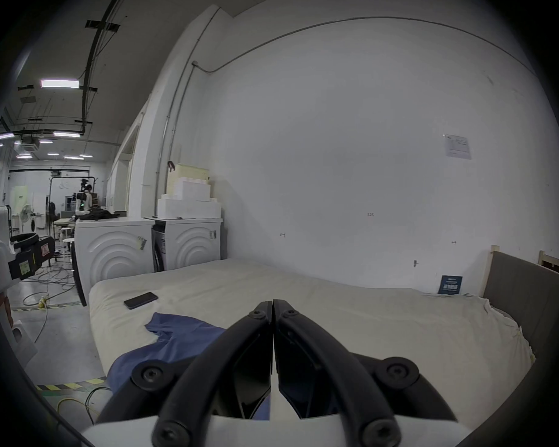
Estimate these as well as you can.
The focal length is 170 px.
Estimate the distance between the camera and pixel (272, 124). [meters] Answer: approximately 1.39 m
Estimate the distance between the camera and pixel (219, 205). [meters] Answer: approximately 1.61 m
Estimate the distance between the camera and pixel (181, 201). [meters] Answer: approximately 1.22 m
Estimate the distance between the camera and pixel (284, 139). [meters] Answer: approximately 1.33 m
Estimate the distance between the camera and pixel (335, 179). [meters] Answer: approximately 1.14 m
Estimate the distance between the camera and pixel (205, 162). [meters] Answer: approximately 1.89 m
Estimate depth: pixel (313, 194). [meters] Answer: approximately 1.23 m
